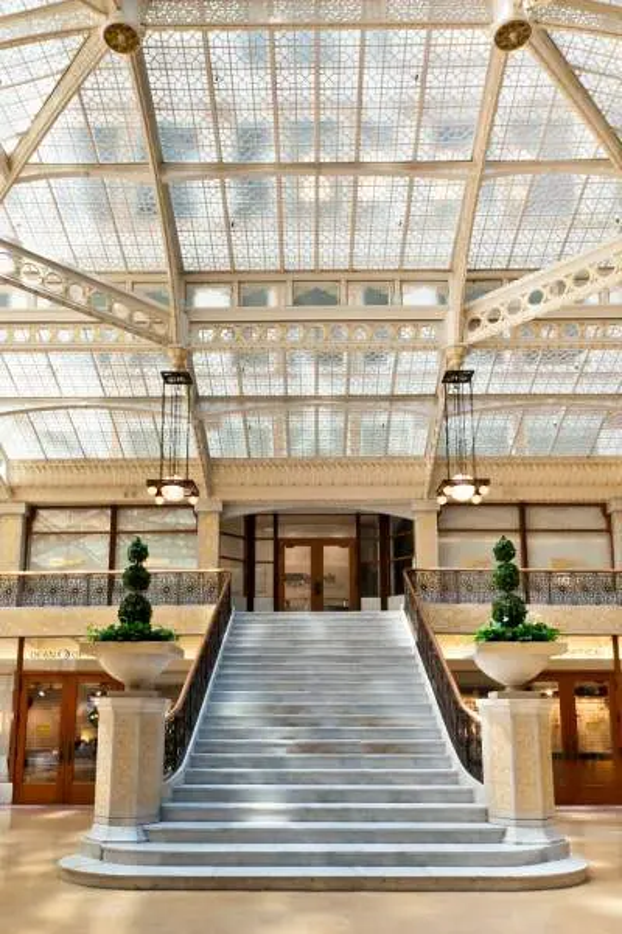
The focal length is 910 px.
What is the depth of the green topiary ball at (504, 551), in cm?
885.9
